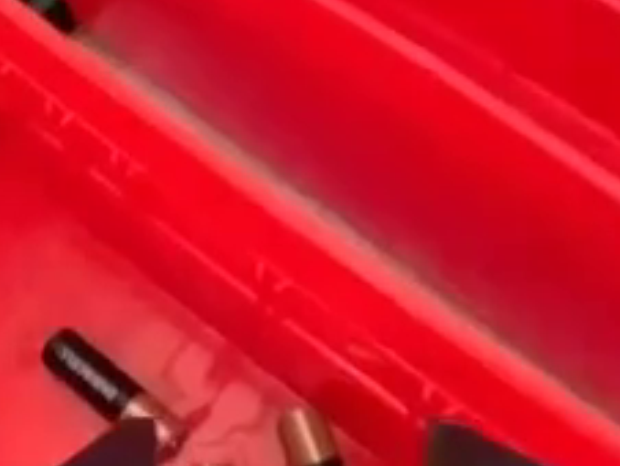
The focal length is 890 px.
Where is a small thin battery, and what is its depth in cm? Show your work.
Location: (94, 376)
Endpoints: (50, 341), (179, 448)
Apparent size = √((179 − 50)² + (448 − 341)²) = 168 px
Physical size ≈ 5.0 cm
Depth = focal length × physical size ÷ apparent size = 890 × 5.0 ÷ 168 = 26.5 cm
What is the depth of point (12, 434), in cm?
27.4
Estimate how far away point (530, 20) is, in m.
0.271
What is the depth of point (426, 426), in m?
0.213
